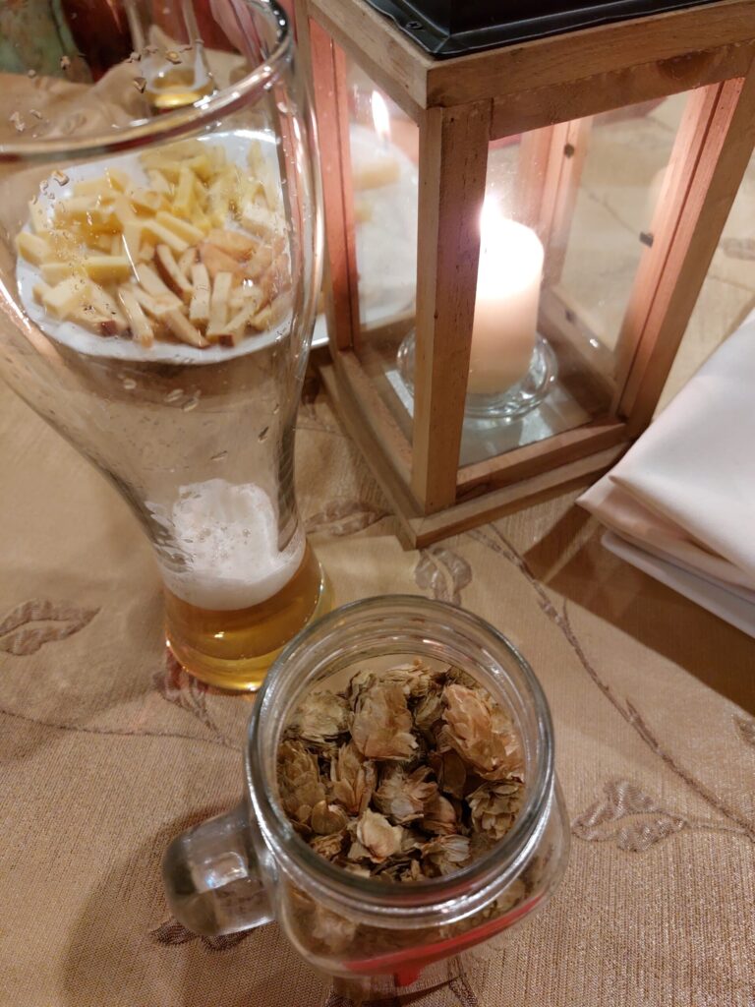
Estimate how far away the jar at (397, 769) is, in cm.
20.9
